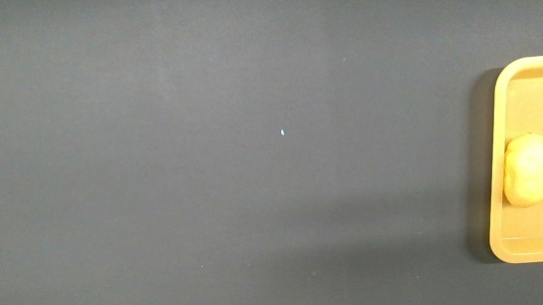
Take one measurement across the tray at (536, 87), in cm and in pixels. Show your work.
Physical size ≈ 26.4 cm
Opposite edges: (535, 57), (535, 261)
Size in the image = 261 - 57 = 204 px
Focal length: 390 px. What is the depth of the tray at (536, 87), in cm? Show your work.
Distance = focal length × physical size / size in the image = 390 × 26.4 / 204 = 50.5 cm
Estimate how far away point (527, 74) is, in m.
0.481
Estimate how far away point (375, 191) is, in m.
0.525
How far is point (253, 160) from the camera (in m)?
0.521
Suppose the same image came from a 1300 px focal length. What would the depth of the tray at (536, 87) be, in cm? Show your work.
Distance = focal length × physical size / size in the image = 1300 × 26.4 / 204 = 168.2 cm
